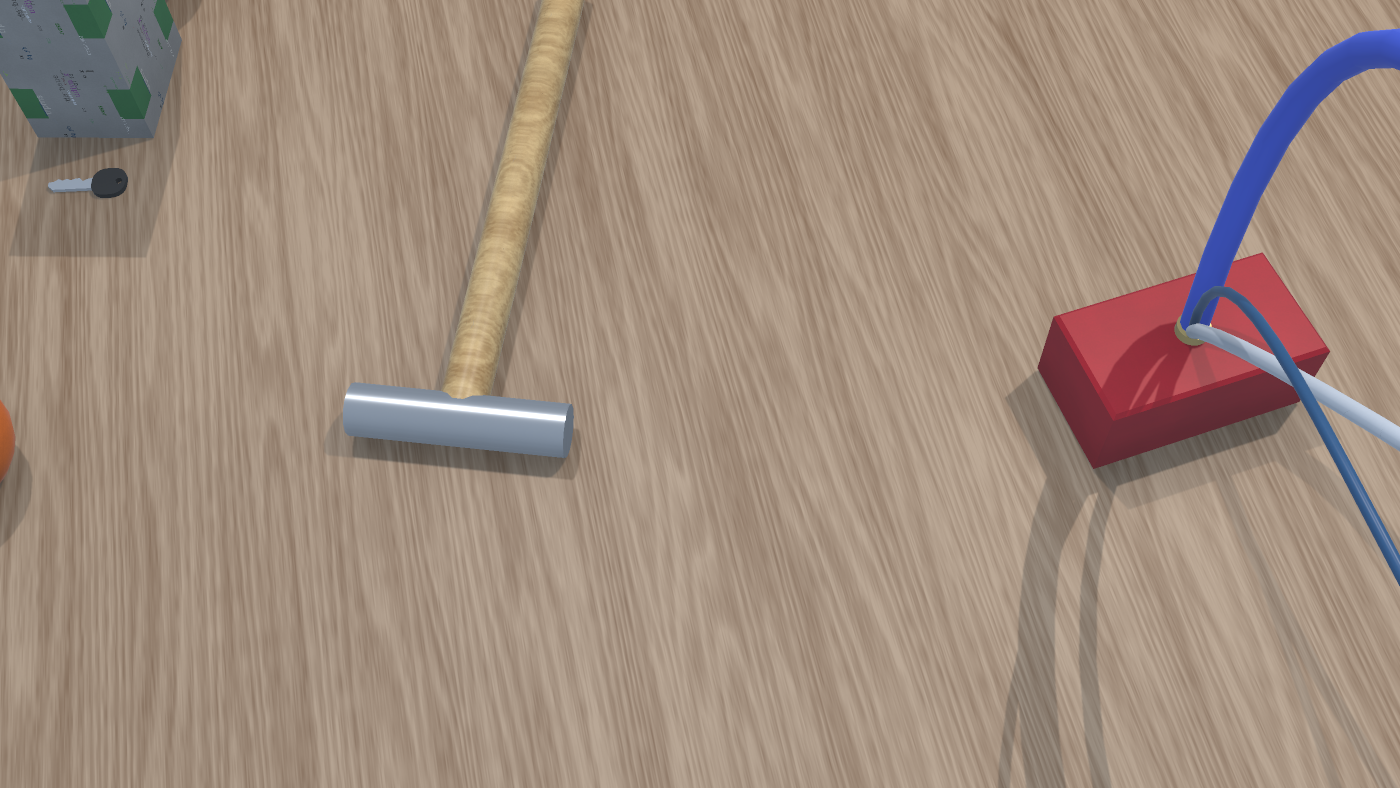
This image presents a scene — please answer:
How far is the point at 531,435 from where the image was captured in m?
0.728

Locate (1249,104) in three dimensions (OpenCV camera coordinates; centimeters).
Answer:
(31.5, -16.6, 85.9)

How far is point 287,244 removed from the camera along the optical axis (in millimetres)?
821

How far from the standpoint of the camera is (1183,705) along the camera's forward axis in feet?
2.207

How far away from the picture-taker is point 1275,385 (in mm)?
725

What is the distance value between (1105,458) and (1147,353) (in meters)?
0.055

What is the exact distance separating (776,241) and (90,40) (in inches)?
14.99

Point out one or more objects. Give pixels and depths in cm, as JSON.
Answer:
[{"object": "hammer", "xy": [491, 289], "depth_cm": 77.1}]

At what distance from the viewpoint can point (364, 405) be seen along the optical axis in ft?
2.411

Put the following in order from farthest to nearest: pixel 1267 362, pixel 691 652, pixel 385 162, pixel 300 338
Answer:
1. pixel 385 162
2. pixel 300 338
3. pixel 691 652
4. pixel 1267 362

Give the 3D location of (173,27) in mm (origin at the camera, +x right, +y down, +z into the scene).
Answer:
(-312, -217, 890)

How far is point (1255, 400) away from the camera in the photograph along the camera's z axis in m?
0.732

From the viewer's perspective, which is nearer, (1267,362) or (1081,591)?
(1267,362)

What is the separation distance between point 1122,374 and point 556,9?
15.50 inches

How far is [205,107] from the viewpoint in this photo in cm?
87.5

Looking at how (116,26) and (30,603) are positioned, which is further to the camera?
(116,26)

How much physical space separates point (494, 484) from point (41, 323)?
26.8 cm

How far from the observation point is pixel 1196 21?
89.5 centimetres
